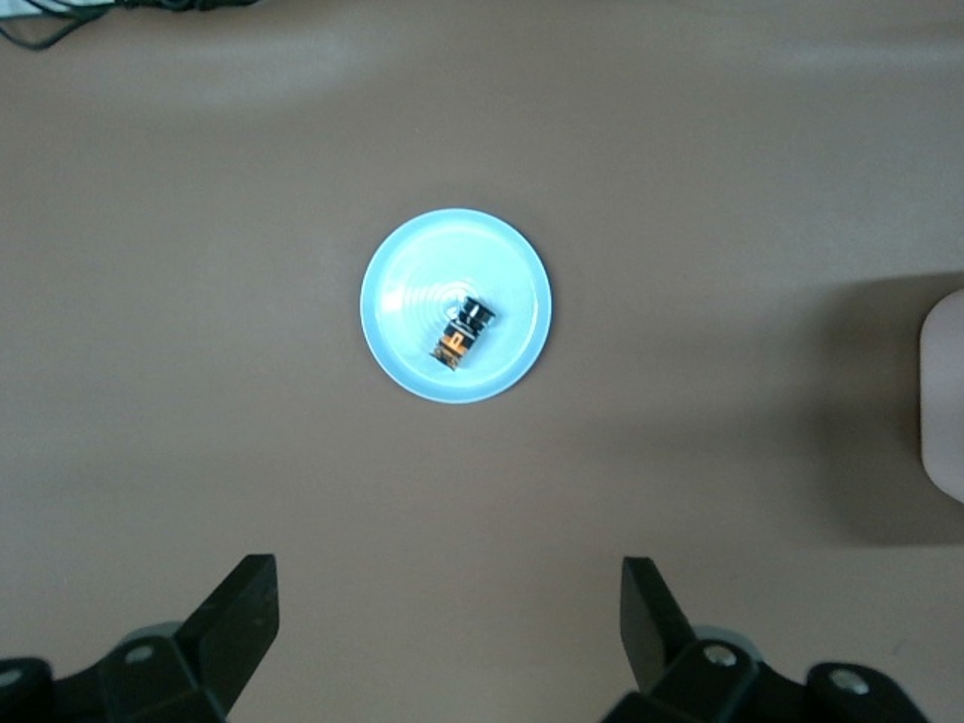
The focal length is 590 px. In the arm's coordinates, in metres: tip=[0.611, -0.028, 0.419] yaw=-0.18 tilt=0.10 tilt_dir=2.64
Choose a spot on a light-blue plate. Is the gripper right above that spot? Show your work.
Light-blue plate: pixel (449, 255)
Going straight down, the gripper lands at: (517, 405)
Error right in the image: about -0.063 m
Error up in the image: about 0.150 m
Image right, in the arm's axes = (cos(yaw), sin(yaw)) = (cos(-0.18), sin(-0.18)) = (0.984, -0.179)
Image up, in the arm's axes = (-sin(yaw), cos(yaw)) = (0.179, 0.984)
Move = error right * image right + error up * image up = -0.063 * (0.984, -0.179) + 0.150 * (0.179, 0.984) = (-0.035, 0.159) m
Goal = tip + move = (0.611, -0.028) + (-0.035, 0.159) = (0.576, 0.131) m
Distance to move = sqrt((-0.035)^2 + 0.159^2) = 0.163 m
Lined up (within 0.02 m)? 0.163 >= 0.02, so no
